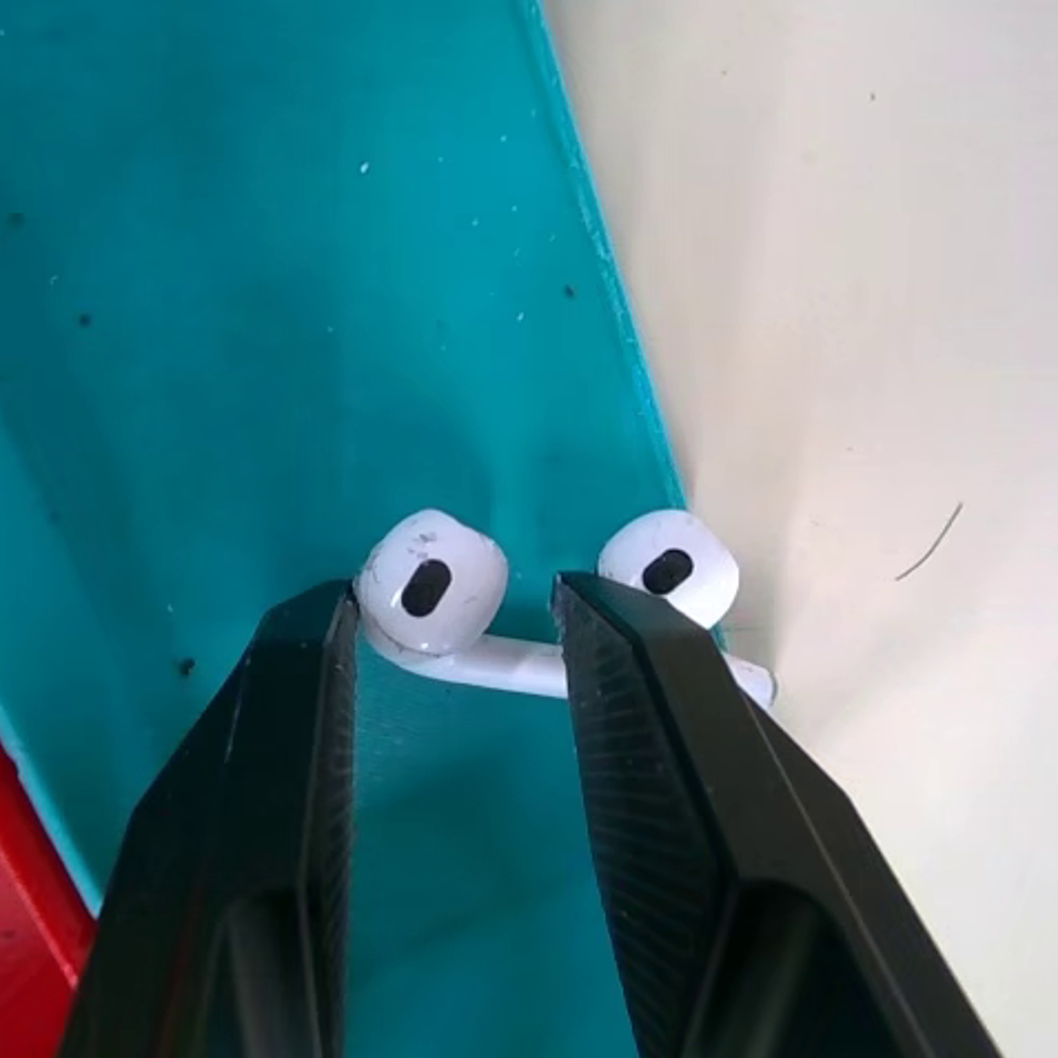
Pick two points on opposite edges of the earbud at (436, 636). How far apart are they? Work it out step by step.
Physical size ≈ 1.4 cm
Endpoints: (393, 663), (502, 598)
Size in the image = √((502 − 393)² + (663 − 598)²) = 127 px
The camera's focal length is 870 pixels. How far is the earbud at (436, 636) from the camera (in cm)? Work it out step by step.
Distance = focal length × physical size ÷ size in the image = 870 × 1.4 ÷ 127 = 9.6 cm
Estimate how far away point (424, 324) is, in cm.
11.1
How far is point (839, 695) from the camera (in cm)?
13.3
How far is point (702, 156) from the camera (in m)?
0.116
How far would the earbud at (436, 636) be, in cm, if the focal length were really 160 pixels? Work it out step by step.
Distance = focal length × physical size ÷ size in the image = 160 × 1.4 ÷ 127 = 1.8 cm
